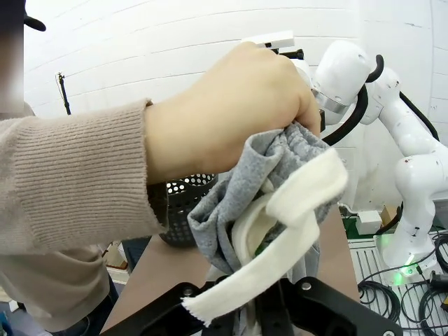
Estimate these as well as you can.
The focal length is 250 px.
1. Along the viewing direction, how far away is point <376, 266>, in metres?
0.70
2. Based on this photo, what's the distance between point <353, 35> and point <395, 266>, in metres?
1.32
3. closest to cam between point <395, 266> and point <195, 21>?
point <395, 266>
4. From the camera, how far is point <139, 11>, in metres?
1.42
